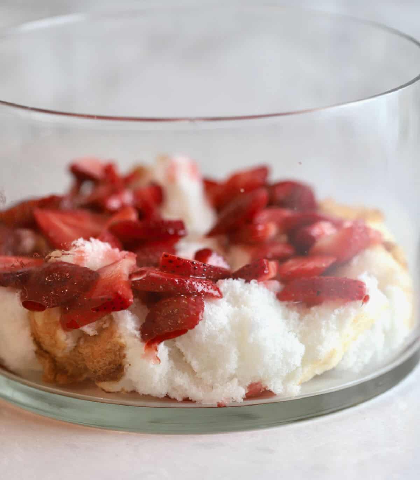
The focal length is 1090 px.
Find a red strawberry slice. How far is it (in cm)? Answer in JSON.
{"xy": [323, 289], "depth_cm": 39.2}
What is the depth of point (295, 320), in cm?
39.1
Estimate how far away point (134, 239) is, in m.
0.43
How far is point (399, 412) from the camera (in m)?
0.41
